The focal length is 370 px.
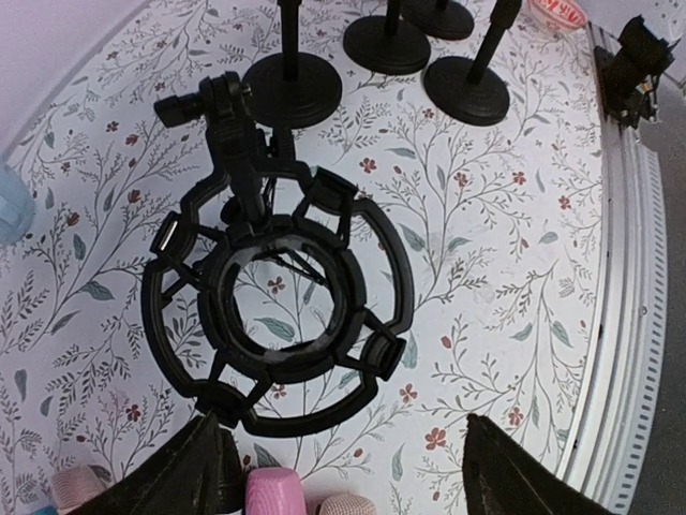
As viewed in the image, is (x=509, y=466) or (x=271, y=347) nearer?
(x=509, y=466)

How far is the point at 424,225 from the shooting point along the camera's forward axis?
1.085 feet

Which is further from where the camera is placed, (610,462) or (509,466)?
(610,462)

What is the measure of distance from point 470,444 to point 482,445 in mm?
12

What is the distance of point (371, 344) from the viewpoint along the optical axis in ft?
0.418

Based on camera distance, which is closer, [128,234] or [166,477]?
[166,477]

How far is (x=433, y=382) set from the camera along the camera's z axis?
0.927 ft

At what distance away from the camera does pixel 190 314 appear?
286 millimetres

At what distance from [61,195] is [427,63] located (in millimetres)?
458

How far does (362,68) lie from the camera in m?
0.398

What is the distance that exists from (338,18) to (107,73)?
320 mm

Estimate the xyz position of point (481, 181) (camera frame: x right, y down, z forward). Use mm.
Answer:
(147, -73, 354)

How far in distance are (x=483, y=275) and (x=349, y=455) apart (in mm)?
196

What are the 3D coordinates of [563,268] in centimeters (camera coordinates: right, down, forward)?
(23.0, 1.6, 32.8)

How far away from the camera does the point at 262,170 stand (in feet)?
0.426

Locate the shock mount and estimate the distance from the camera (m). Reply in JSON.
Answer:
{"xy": [281, 310], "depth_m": 0.294}

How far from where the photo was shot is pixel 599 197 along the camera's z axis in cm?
36.5

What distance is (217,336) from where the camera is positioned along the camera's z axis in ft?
0.402
